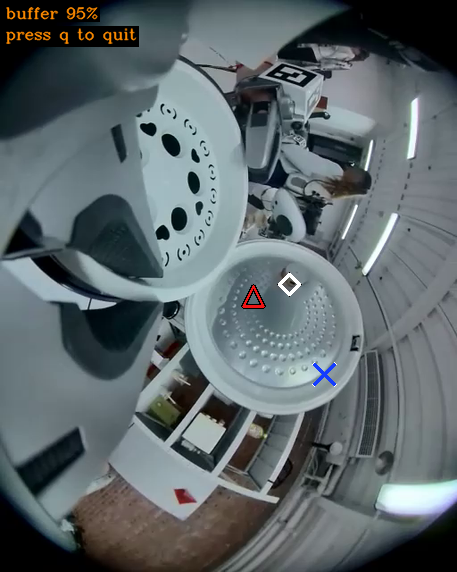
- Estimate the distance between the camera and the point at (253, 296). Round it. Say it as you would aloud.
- eight inches
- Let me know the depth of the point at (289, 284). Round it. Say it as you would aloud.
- eight inches
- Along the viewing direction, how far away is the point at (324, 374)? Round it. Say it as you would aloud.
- five inches
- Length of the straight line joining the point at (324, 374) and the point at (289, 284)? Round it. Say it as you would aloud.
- five inches
